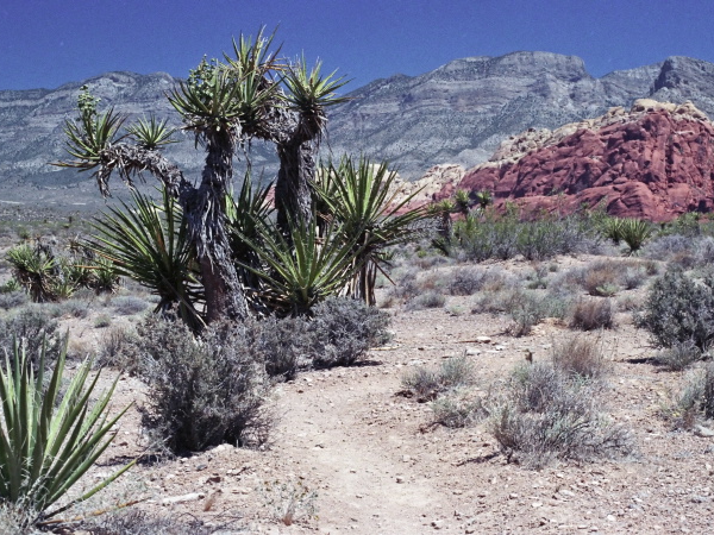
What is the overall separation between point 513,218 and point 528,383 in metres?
19.4

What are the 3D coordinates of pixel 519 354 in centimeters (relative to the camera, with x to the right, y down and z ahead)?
(203, 109, 834)

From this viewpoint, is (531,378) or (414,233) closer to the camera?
(531,378)

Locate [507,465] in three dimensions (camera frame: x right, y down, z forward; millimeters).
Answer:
(1123, 1478, 4988)

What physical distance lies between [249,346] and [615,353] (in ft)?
14.5

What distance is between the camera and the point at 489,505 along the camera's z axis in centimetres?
444

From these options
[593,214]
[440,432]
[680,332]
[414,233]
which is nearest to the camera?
[440,432]

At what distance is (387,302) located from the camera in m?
14.8

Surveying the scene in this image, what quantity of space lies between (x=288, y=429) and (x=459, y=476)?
1.92m

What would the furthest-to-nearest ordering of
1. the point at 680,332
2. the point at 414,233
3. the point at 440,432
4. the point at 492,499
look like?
the point at 414,233 → the point at 680,332 → the point at 440,432 → the point at 492,499

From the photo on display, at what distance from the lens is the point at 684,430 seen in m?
5.34

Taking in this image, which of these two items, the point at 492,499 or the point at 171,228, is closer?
the point at 492,499

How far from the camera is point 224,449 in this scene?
5374mm

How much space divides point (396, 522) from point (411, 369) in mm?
3555

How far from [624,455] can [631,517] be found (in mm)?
978

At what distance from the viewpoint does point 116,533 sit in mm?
3499

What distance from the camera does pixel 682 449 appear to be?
5002 millimetres

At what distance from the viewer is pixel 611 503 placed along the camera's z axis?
4256mm

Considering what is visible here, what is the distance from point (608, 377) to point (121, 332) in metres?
7.05

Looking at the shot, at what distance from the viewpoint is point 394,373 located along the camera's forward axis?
8.18 meters

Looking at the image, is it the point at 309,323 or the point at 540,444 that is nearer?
the point at 540,444

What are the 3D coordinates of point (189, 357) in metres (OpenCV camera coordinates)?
(-1.37, 0.74, 5.57)

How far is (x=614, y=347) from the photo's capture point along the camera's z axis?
8.06 m
